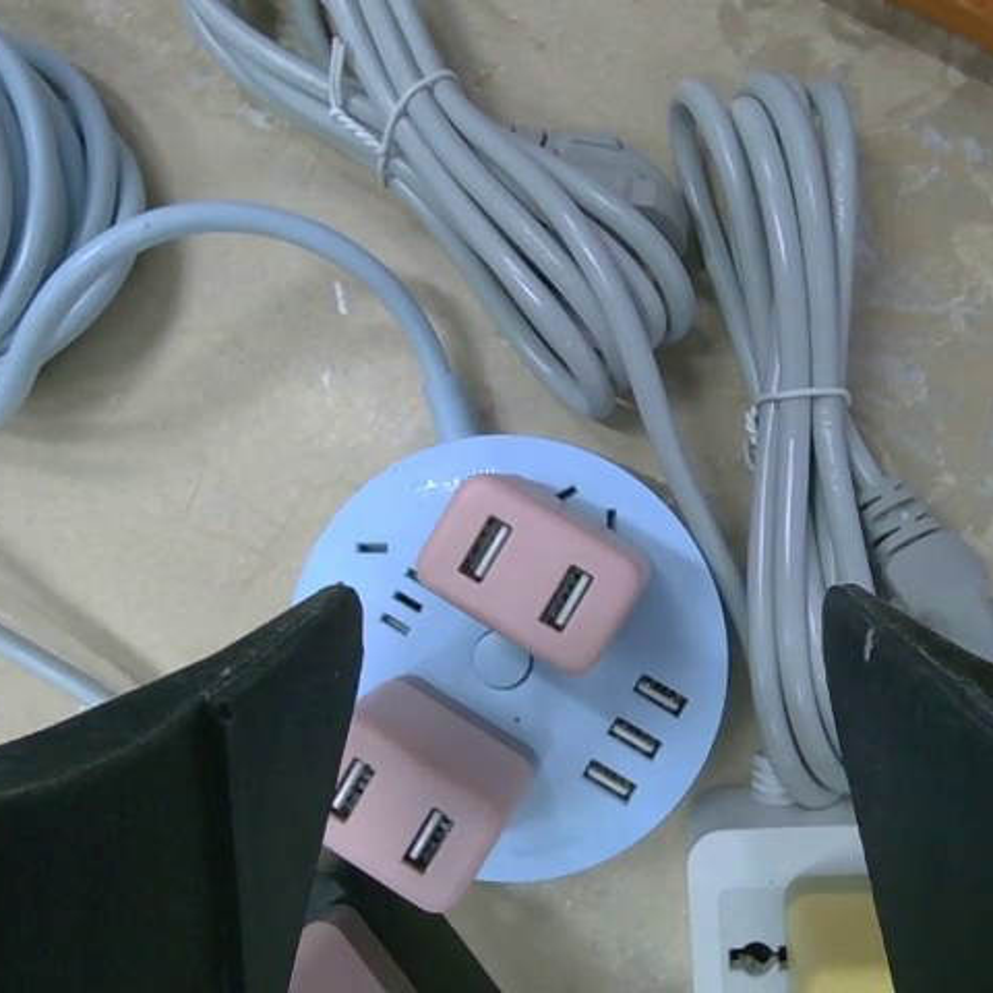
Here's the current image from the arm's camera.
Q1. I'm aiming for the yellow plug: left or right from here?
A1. right

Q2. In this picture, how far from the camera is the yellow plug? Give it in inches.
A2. 6.8 inches

